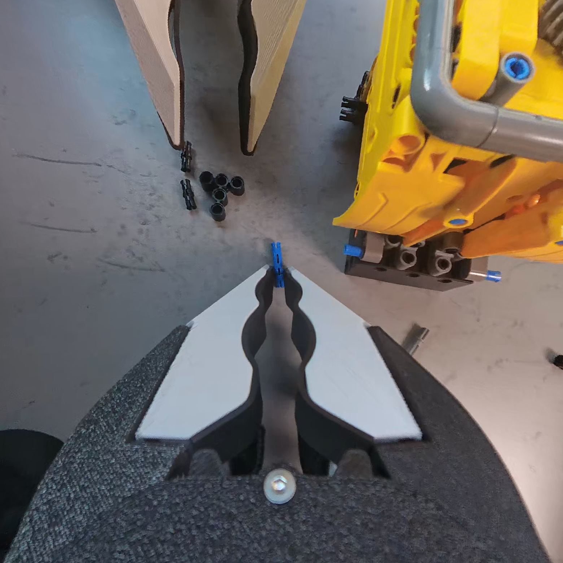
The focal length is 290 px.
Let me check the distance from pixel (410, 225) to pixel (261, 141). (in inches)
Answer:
Approx. 4.3 in
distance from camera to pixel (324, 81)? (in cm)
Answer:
Approx. 18.1 cm
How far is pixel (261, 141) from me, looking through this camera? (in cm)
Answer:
Approx. 17.1 cm
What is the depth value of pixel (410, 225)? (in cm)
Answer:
Approx. 10.0 cm
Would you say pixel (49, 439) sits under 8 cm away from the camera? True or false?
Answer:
False
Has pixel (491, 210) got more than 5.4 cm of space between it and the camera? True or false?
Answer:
True
